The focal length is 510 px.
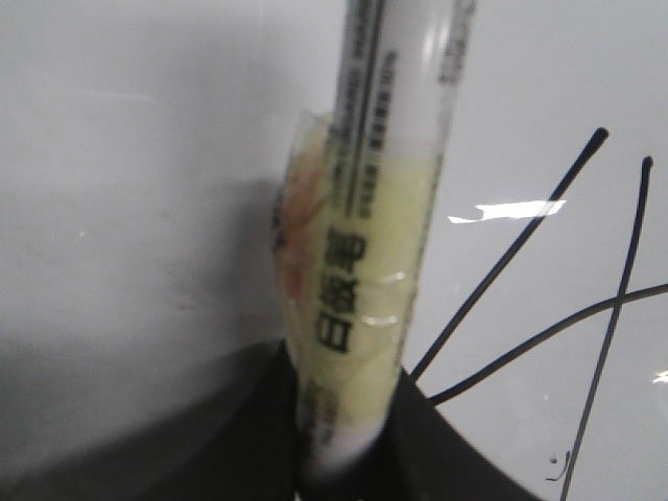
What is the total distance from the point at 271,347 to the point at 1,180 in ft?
0.21

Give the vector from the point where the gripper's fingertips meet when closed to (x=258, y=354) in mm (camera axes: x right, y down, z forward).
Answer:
(-17, -4, 4)

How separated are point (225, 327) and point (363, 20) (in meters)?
0.07

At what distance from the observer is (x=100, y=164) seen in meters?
0.10

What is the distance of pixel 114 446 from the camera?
0.370 feet

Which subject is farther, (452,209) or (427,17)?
(452,209)

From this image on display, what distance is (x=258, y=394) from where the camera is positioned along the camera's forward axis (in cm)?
8.6

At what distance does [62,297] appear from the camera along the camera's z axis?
0.339 feet

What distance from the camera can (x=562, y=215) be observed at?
0.15m

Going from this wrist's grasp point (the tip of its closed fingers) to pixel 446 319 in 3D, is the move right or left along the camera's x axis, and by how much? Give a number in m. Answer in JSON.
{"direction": "right", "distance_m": 0.030}

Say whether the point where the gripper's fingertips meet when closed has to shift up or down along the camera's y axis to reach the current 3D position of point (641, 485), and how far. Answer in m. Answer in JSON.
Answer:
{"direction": "down", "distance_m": 0.057}

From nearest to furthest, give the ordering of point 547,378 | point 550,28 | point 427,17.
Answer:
point 427,17
point 550,28
point 547,378

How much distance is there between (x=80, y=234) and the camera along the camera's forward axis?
0.334 feet

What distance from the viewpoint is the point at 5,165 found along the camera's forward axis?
0.10m

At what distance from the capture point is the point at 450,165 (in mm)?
130

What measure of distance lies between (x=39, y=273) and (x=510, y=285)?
0.378 feet

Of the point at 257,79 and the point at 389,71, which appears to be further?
the point at 257,79

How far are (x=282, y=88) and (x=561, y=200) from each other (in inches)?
3.34

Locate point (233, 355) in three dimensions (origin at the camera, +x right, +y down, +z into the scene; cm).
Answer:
(-2.3, 2.9, 11.8)

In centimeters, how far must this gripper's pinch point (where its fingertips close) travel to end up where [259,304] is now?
2.3

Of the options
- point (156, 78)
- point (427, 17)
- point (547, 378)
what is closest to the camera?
point (427, 17)

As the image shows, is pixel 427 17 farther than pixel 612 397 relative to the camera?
No

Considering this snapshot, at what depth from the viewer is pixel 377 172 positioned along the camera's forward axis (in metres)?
0.07

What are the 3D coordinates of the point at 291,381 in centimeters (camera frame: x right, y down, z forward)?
(-0.8, 2.7, 9.1)

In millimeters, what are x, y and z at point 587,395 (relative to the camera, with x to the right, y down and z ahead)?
(79, 52, 164)

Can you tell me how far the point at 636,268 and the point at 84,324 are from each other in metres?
0.15

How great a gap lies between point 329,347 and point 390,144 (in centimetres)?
3.5
